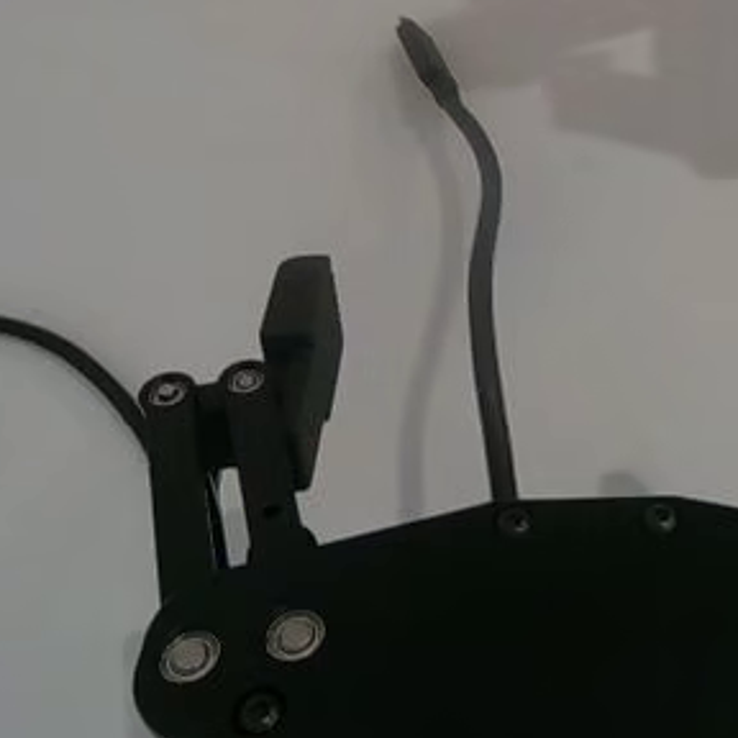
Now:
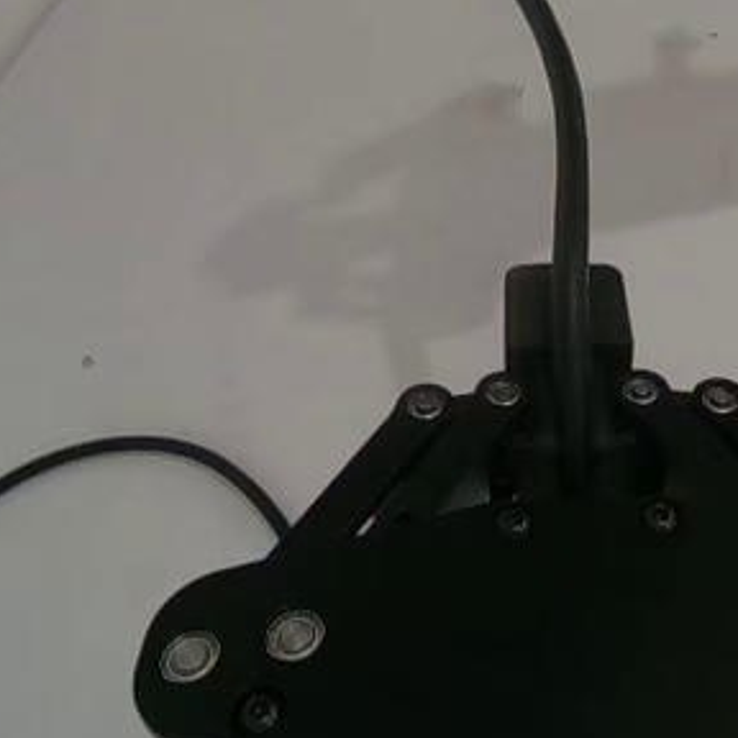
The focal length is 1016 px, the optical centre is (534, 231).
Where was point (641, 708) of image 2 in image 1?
on the gripper
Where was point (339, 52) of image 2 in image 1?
out of view
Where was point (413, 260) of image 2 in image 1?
[326, 121]
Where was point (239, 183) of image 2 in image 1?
[110, 6]
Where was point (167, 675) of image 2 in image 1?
on the gripper
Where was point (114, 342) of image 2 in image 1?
out of view
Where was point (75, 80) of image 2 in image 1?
out of view
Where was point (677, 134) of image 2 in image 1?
out of view
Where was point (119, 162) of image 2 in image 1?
out of view
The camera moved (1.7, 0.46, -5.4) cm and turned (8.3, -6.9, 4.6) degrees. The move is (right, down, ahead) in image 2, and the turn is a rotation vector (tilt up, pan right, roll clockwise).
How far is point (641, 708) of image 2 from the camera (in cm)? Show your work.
Same point in image 1: it moves with the camera, so can't triangulate
Estimated depth ≈ 9.2 cm
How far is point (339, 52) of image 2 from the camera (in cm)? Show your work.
Same point in image 1: out of view, so can't triangulate
Estimated depth ≈ 43.5 cm
